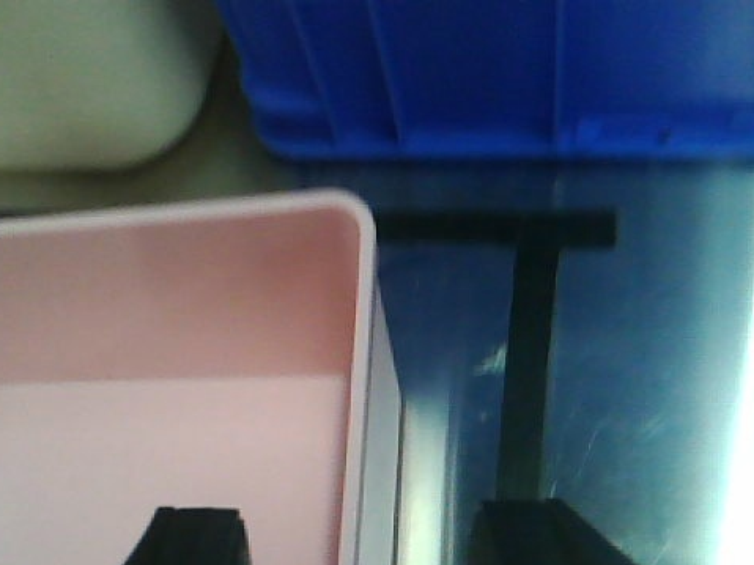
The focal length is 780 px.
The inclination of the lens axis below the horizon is 57 deg.
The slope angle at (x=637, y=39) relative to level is 87 deg.
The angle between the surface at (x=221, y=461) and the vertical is 89 deg.
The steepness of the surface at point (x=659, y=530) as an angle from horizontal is 0 deg.
